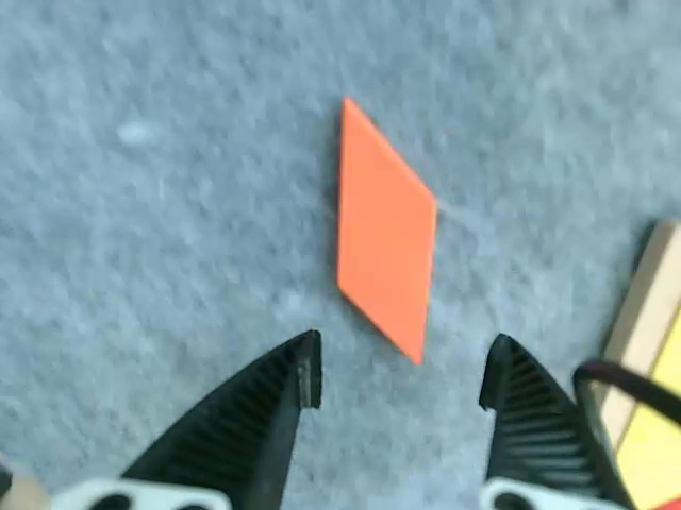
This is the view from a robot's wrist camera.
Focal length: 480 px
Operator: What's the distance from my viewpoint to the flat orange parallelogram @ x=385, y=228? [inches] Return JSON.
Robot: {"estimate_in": 4.9}
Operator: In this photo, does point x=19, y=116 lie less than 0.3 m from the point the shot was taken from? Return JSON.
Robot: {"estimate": true}
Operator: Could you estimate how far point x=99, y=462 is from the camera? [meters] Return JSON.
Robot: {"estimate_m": 0.168}
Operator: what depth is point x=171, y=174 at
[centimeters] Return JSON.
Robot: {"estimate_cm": 13.1}
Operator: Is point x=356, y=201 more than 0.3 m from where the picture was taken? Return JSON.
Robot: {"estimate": false}
